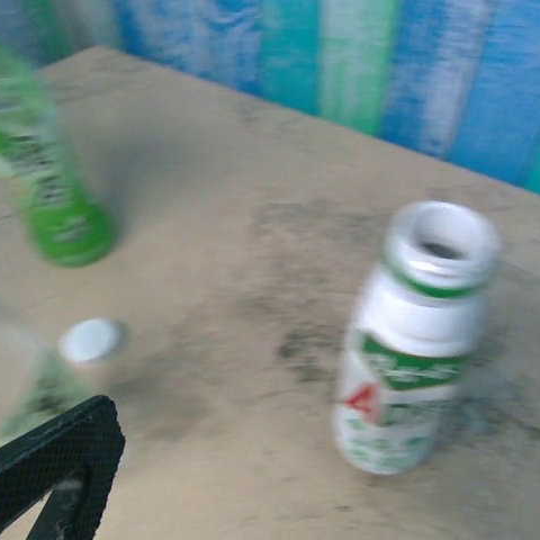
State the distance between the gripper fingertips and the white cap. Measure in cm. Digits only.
31.6
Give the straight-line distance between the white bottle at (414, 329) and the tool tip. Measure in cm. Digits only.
9.1
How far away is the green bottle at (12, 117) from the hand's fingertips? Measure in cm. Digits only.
32.6
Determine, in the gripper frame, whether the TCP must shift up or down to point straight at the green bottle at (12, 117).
up
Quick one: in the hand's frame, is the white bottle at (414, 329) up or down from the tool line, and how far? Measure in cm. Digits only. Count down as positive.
3.2
